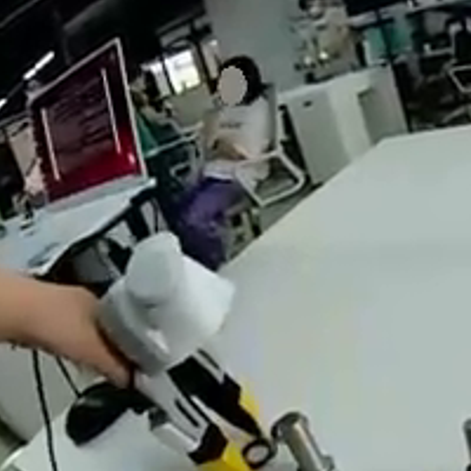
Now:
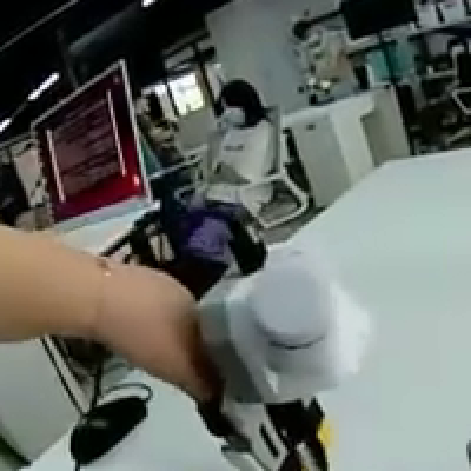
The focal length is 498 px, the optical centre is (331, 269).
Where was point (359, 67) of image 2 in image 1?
[357, 43]
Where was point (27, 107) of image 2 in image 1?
[22, 86]
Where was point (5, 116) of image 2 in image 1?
[1, 96]
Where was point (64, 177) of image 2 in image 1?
[59, 156]
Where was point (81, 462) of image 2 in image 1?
[76, 443]
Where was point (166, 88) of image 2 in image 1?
[161, 65]
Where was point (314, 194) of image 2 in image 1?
[310, 171]
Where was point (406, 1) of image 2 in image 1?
out of view
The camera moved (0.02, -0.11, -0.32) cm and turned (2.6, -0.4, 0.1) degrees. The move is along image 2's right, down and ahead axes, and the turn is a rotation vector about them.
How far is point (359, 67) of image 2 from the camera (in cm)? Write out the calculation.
Same point in image 1: (357, 43)
Lens distortion: too large to triangulate
Depth ≈ 446.9 cm
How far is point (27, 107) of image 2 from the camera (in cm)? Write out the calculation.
Same point in image 1: (22, 86)
Lens distortion: too large to triangulate
Depth ≈ 417.8 cm
